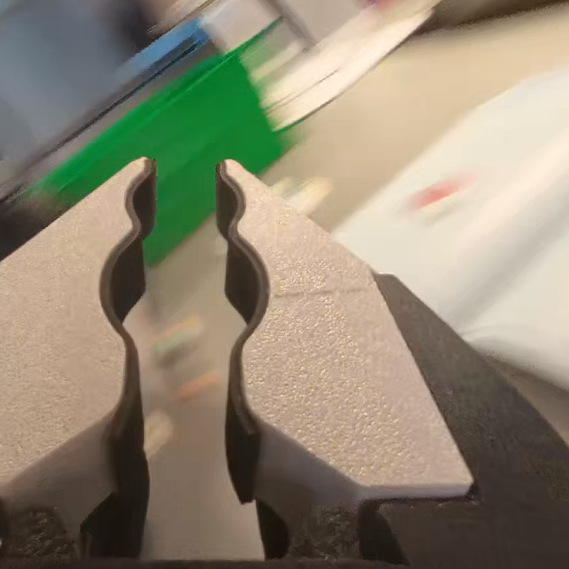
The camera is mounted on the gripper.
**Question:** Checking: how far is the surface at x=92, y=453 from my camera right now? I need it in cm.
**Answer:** 6.9

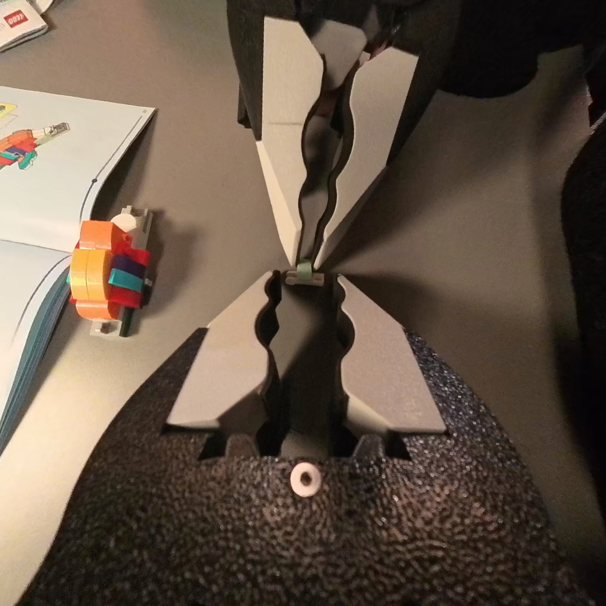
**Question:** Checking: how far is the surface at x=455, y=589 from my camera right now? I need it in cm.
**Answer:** 3.8

